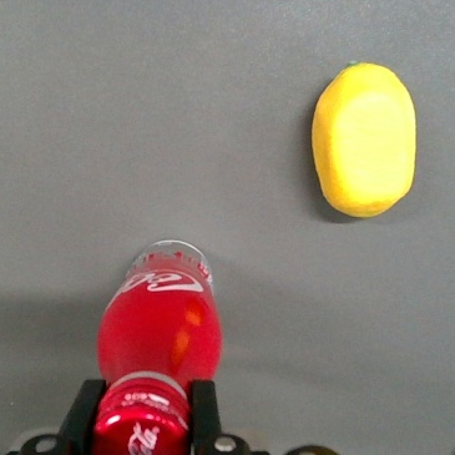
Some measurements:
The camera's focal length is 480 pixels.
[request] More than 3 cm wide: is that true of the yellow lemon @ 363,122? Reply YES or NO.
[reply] YES.
